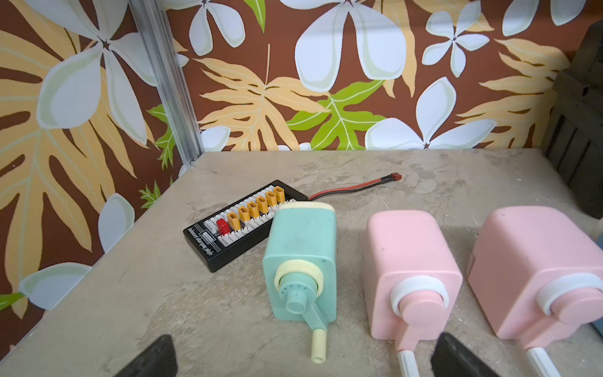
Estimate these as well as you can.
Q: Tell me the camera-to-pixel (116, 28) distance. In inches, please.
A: Roughly 15.9 inches.
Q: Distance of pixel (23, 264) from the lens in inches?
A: Roughly 11.1 inches.
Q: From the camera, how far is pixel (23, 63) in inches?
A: Roughly 11.3 inches.
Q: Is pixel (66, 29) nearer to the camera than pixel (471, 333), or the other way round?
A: Pixel (471, 333).
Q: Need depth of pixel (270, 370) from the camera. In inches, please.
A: Roughly 7.6 inches.
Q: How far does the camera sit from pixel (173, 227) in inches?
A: Roughly 13.7 inches.
